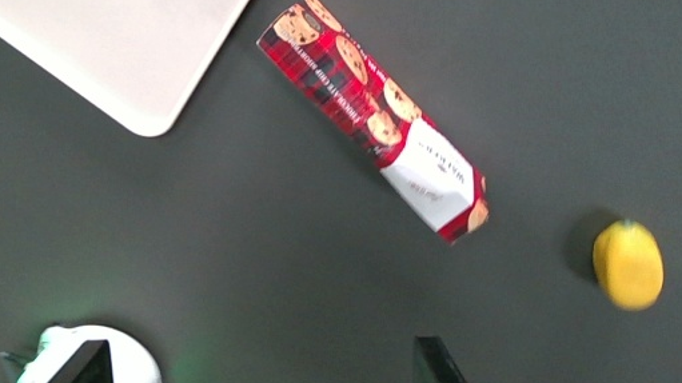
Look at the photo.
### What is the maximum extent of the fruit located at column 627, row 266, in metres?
0.085 m

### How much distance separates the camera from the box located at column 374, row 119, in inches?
16.4 in

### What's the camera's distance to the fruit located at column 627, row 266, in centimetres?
45.9 cm

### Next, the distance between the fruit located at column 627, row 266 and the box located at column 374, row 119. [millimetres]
268 mm

